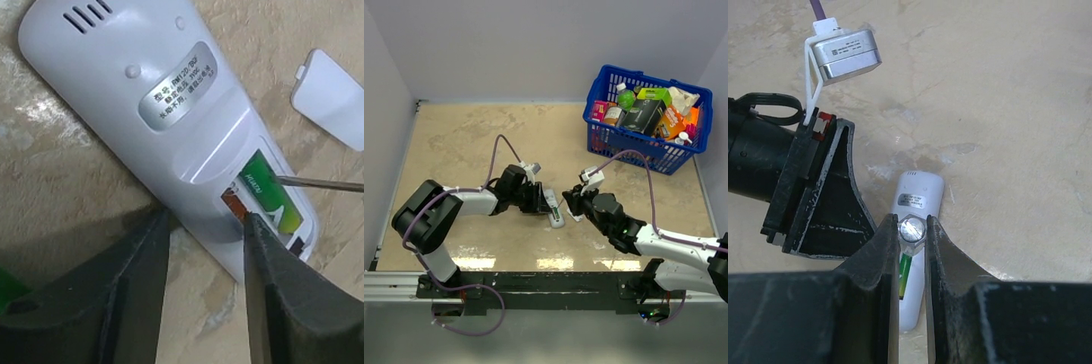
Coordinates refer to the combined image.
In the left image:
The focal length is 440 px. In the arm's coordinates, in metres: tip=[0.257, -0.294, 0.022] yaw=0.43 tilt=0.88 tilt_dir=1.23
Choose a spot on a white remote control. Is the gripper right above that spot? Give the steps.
White remote control: at (143, 65)
Spot straight below the gripper: (204, 221)
Error right in the image ≈ -0.029 m
Error up in the image ≈ 0.053 m
Image right, in the arm's axes = (cos(yaw), sin(yaw)) = (cos(0.43), sin(0.43)) = (0.909, 0.417)
Image up, in the arm's axes = (-sin(yaw), cos(yaw)) = (-0.417, 0.909)
Move = error right * image right + error up * image up = -0.029 * (0.909, 0.417) + 0.053 * (-0.417, 0.909) = (-0.048, 0.036) m
New position = tip + move = (0.257, -0.294) + (-0.048, 0.036) = (0.209, -0.258) m
Distance to move = sqrt((-0.048)^2 + 0.036^2) = 0.060 m
Lined up (within 0.02 m)? 0.060 >= 0.02, so no
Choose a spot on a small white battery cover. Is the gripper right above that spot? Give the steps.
Small white battery cover: at (337, 97)
Spot straight below the gripper: (204, 221)
Error right in the image ≈ 0.079 m
Error up in the image ≈ 0.034 m
Image right, in the arm's axes = (cos(yaw), sin(yaw)) = (cos(0.43), sin(0.43)) = (0.909, 0.417)
Image up, in the arm's axes = (-sin(yaw), cos(yaw)) = (-0.417, 0.909)
Move = error right * image right + error up * image up = 0.079 * (0.909, 0.417) + 0.034 * (-0.417, 0.909) = (0.058, 0.064) m
New position = tip + move = (0.257, -0.294) + (0.058, 0.064) = (0.315, -0.230) m
Distance to move = sqrt(0.058^2 + 0.064^2) = 0.086 m
Lined up (within 0.02 m)? 0.086 >= 0.02, so no
